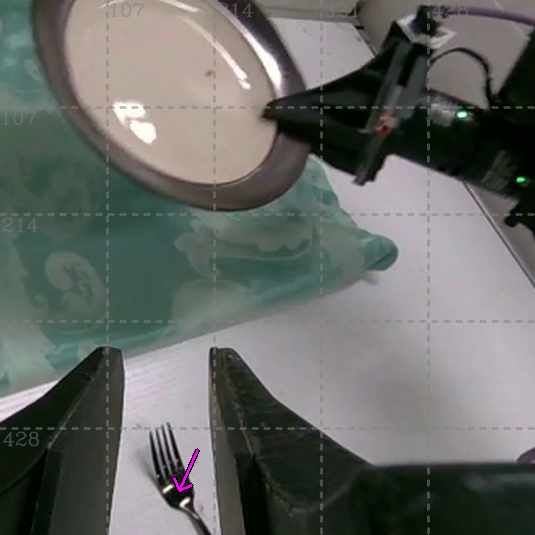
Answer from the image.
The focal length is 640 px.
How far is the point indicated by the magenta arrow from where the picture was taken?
44.6 centimetres.
